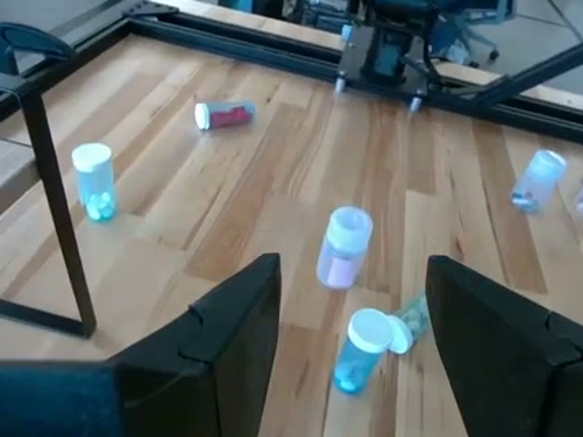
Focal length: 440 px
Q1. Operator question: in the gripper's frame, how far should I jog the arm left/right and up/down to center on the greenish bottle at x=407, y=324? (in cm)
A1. 5.2 centimeters to the right / 13.9 centimeters down.

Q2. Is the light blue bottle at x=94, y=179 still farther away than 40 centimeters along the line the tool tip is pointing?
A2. No.

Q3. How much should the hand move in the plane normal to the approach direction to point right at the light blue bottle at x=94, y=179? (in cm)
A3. 18.3 centimeters to the left / 4.3 centimeters down.

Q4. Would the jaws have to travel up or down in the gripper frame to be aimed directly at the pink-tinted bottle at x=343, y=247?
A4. Down.

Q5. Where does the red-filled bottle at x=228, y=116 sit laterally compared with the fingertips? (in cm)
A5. 11.5 centimeters to the left.

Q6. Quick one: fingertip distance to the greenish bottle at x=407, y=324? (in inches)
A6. 9.0 inches.

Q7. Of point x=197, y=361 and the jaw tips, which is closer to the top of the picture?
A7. The jaw tips.

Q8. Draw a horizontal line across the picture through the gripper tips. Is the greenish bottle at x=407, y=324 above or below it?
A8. Below.

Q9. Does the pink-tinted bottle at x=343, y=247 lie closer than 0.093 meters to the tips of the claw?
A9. No.

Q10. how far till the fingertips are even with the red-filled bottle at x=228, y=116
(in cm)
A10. 39.6 centimeters.

